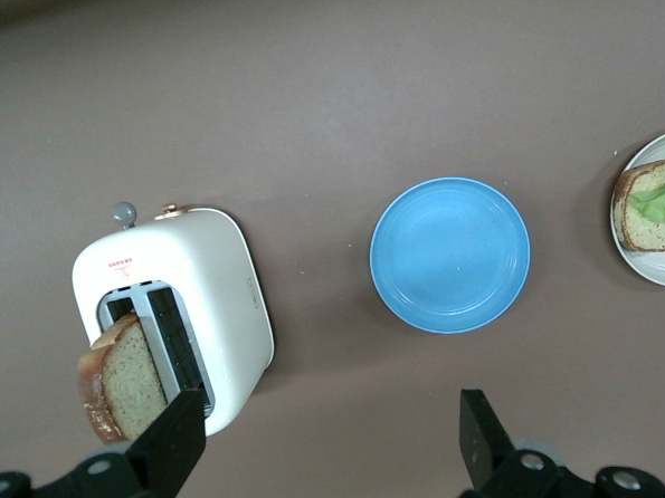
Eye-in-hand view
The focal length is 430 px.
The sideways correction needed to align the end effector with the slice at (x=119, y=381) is 20 centimeters to the left.
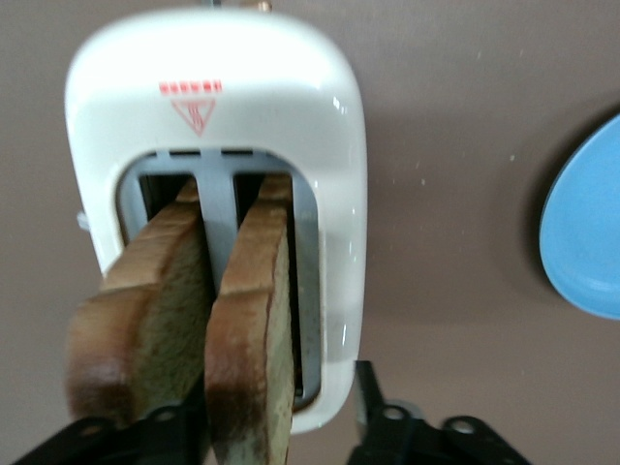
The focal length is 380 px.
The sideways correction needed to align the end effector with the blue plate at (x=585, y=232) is 24 centimeters to the right.
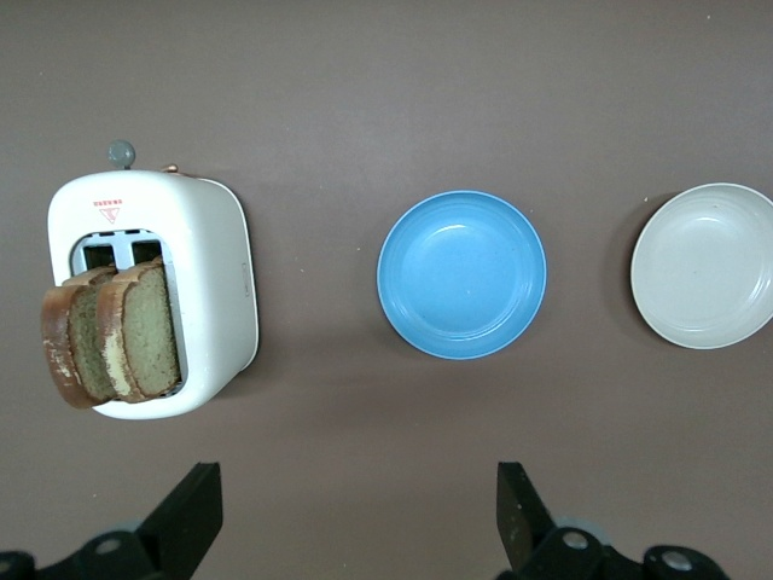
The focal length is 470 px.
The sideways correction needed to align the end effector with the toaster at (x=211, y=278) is 15 centimeters to the left.
